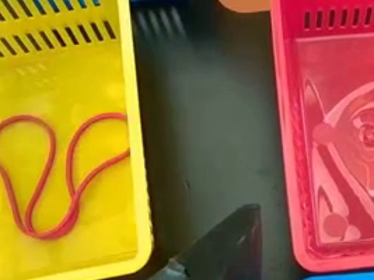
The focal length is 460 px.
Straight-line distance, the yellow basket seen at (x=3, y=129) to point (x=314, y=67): 17.5 cm.
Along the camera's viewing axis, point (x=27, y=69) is 28.6 cm out.
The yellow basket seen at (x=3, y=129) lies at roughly 27.4 cm from the camera.
